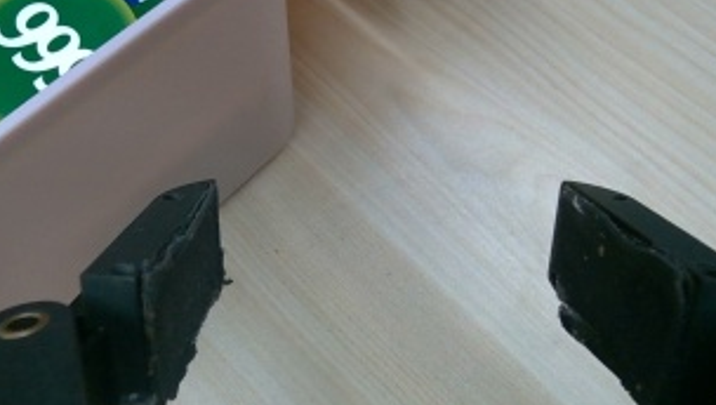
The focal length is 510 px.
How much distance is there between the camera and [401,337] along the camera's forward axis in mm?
208

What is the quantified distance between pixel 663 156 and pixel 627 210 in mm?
179

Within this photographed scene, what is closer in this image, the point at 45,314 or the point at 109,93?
the point at 45,314

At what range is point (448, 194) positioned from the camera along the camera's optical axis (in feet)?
0.742

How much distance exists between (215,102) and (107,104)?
4.1 cm

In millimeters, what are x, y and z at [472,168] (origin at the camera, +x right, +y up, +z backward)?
(51, 15, -230)

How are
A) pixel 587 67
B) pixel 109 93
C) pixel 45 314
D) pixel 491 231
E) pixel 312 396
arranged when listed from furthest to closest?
pixel 587 67
pixel 491 231
pixel 312 396
pixel 109 93
pixel 45 314

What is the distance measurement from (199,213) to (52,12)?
11.5 centimetres

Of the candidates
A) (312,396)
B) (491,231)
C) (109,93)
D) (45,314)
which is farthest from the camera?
(491,231)

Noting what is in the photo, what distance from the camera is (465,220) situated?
223 millimetres

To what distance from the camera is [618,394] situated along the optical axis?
20.7 centimetres

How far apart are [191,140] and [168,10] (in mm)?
56

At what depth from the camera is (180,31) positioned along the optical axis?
108 millimetres

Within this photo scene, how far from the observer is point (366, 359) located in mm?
205

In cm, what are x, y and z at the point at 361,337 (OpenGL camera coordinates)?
(0.1, -5.4, -20.7)

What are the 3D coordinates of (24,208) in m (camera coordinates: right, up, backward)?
(-0.075, -0.001, -0.112)

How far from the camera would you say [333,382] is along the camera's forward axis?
202 mm

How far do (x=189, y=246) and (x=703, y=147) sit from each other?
24.7 centimetres

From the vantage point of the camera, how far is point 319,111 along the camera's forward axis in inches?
9.18

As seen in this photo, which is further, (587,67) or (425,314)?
(587,67)

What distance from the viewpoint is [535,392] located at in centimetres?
20.6

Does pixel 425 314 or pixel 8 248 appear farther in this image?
pixel 425 314

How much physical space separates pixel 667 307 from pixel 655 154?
0.193 metres
